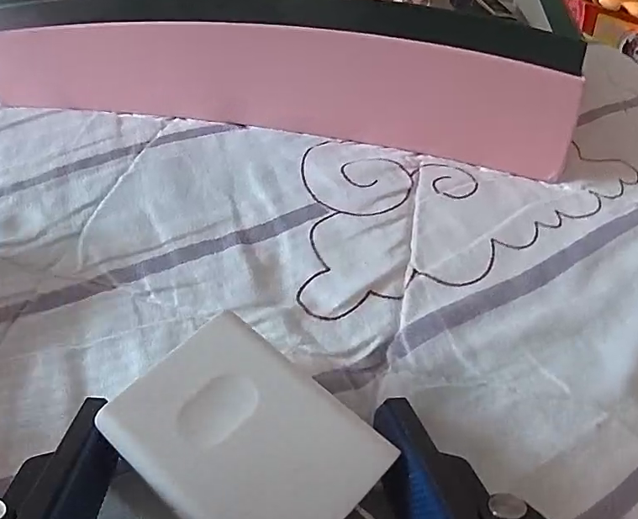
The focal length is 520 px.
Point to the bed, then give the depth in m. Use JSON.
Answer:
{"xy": [547, 309], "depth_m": 0.143}

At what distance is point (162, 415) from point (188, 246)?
0.251ft

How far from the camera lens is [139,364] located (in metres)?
0.129

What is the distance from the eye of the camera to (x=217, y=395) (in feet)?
0.317

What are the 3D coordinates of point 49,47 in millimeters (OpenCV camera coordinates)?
(-122, -101, 204)

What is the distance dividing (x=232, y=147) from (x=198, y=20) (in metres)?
0.053

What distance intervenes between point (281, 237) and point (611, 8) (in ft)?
3.575

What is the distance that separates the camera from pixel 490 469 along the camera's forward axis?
0.359 ft

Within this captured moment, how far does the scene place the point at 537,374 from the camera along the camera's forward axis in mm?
127

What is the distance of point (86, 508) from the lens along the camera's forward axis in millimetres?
83

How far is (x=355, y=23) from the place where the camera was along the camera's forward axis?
6.66 inches

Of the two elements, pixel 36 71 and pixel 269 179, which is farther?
pixel 36 71

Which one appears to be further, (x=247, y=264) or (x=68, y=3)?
(x=68, y=3)

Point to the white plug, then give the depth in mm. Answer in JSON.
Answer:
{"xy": [245, 444], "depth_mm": 91}

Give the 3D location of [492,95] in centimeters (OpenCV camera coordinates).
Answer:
(6.3, -5.8, 17.2)

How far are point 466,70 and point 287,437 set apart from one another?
138mm

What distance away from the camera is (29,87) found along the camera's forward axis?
0.734 ft

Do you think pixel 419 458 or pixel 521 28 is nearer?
pixel 419 458

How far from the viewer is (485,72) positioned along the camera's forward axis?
0.168 meters
